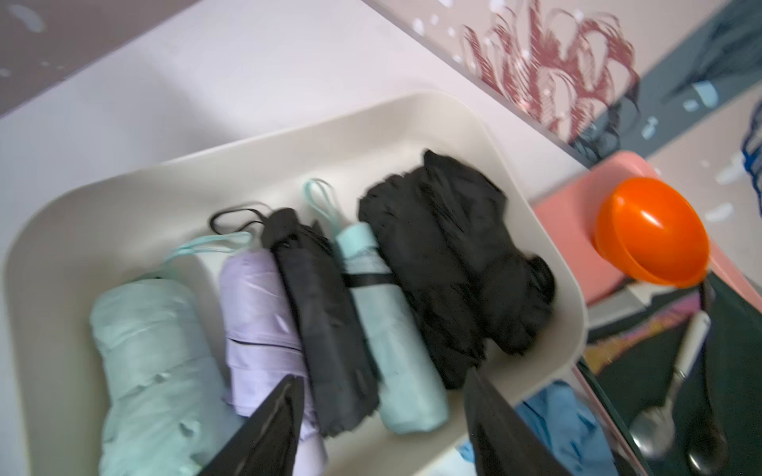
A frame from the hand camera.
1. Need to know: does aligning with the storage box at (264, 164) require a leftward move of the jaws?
yes
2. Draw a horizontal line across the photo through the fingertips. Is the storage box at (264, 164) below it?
No.
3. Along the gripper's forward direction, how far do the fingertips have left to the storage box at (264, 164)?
0.180 m forward.
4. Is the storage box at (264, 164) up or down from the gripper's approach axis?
Up.
